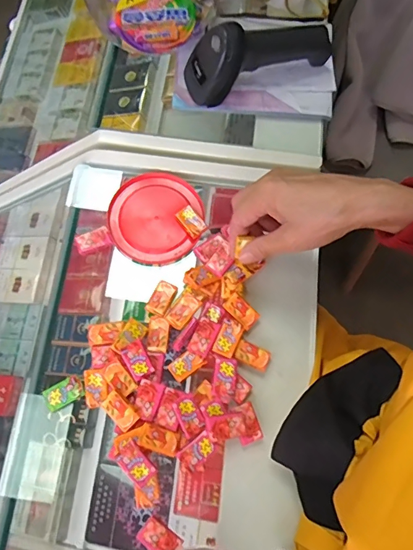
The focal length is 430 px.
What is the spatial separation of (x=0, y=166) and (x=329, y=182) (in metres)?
0.655

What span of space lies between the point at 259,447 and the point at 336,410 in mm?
84

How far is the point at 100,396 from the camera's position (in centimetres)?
40.4

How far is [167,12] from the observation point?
0.452 metres

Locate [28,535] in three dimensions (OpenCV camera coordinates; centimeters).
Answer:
(-22.3, 32.6, 53.9)

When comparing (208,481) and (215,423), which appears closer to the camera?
(215,423)

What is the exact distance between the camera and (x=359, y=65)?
0.937m

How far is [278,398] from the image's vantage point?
417 millimetres

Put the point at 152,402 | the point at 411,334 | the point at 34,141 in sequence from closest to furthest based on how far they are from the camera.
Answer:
the point at 152,402, the point at 34,141, the point at 411,334

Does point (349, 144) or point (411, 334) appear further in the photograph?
point (411, 334)

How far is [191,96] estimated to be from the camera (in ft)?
1.659

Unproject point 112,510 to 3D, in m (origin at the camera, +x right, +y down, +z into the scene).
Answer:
(-0.117, 0.292, 0.534)

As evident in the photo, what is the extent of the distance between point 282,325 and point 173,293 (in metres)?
0.116

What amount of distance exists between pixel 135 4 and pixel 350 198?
0.302 m

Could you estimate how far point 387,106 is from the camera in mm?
986

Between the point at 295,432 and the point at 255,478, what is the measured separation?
67 mm

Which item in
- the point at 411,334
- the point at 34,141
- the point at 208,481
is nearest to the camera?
the point at 208,481

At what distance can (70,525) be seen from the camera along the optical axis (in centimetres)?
54.1

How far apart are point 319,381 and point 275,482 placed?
101 mm

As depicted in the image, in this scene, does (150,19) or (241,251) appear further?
(150,19)

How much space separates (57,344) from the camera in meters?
0.627

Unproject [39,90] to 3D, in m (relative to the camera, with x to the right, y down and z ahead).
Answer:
(-0.319, -0.352, 0.823)

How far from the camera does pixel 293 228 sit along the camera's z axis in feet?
1.150
